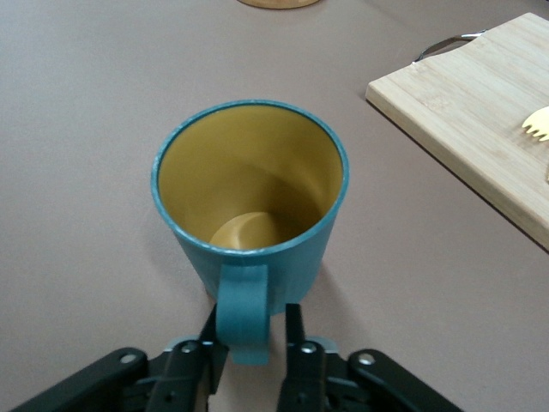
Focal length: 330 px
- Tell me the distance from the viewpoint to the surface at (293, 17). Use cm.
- 39.7 cm
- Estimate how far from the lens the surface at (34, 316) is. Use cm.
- 20.0 cm
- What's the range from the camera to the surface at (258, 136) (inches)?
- 7.0 in
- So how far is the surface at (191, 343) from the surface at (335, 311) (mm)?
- 108 mm
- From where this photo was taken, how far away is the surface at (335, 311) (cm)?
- 20.3 cm
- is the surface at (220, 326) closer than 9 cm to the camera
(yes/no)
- No
